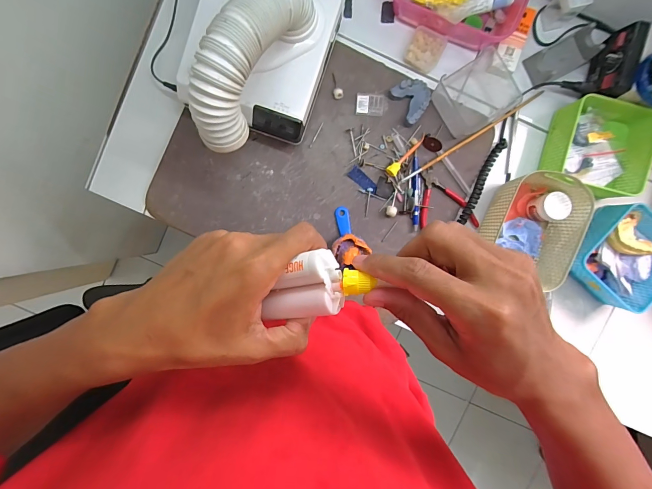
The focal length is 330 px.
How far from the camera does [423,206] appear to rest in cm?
54.0

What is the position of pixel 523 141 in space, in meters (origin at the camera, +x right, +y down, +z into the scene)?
(0.353, -0.185, 0.584)

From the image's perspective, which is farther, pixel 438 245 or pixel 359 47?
pixel 359 47

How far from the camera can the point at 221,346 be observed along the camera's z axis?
0.671 feet

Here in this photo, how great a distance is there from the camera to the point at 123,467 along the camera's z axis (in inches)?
7.14

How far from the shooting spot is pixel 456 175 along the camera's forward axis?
1.773 ft

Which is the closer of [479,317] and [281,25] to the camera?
[479,317]

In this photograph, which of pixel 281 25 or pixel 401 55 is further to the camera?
pixel 401 55

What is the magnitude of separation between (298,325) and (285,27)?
0.361 m

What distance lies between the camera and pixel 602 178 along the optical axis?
0.524m

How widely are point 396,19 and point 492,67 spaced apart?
170 millimetres

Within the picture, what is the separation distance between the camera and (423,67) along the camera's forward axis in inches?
20.49

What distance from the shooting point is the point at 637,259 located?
49.9 cm

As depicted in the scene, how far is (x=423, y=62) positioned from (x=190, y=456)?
0.577m

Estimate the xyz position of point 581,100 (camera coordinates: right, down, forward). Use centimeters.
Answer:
(37.1, -20.9, 47.3)

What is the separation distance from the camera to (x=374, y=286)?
8.05 inches

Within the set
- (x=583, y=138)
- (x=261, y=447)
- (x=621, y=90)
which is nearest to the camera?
(x=261, y=447)

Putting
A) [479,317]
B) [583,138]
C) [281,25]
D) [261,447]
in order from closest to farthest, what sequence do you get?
[479,317]
[261,447]
[281,25]
[583,138]

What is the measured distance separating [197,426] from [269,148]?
16.68 inches

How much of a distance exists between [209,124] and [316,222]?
22.5cm

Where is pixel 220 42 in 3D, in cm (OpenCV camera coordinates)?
(-11.0, -21.1, 34.0)

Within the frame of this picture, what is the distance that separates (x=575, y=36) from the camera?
512mm

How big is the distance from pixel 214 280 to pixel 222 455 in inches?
4.04
